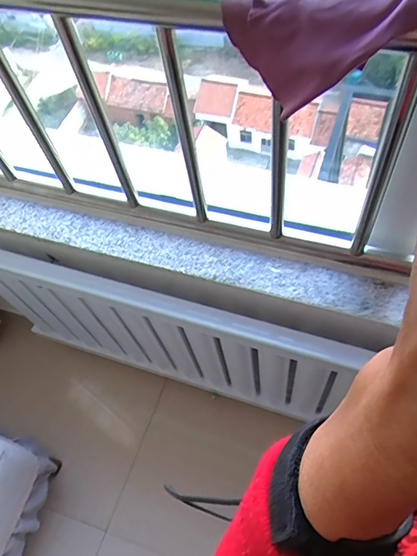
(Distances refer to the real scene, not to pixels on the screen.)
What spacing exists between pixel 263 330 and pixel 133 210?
0.33 metres

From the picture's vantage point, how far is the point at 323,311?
2.695ft

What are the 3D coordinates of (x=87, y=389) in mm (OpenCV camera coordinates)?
(-648, 599, 2424)

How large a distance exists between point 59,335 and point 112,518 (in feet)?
1.85

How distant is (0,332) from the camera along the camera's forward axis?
5.772 feet

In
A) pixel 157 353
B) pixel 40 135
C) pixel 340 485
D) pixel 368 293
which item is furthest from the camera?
pixel 157 353

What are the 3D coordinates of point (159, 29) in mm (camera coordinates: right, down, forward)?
(-52, -267, 500)

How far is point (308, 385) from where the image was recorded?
1189mm

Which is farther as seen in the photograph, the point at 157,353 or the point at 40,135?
the point at 157,353

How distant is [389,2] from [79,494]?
1.43 meters

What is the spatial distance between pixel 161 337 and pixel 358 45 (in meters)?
0.83

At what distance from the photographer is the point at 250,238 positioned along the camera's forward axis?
78.2 cm

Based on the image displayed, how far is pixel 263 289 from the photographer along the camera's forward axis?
838 millimetres

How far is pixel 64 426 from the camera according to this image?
2117 mm

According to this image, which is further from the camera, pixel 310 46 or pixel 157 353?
pixel 157 353

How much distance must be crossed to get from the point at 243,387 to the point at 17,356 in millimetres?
1049

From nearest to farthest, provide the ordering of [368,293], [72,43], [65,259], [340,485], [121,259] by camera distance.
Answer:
[340,485] < [72,43] < [368,293] < [121,259] < [65,259]

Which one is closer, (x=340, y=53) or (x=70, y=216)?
(x=340, y=53)

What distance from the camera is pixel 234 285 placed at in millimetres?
852

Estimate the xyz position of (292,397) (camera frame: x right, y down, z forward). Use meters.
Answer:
(0.236, 0.337, 1.260)

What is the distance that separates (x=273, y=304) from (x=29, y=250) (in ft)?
1.93

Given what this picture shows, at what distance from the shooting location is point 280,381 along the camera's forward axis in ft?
4.05

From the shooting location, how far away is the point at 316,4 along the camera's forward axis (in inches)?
16.81
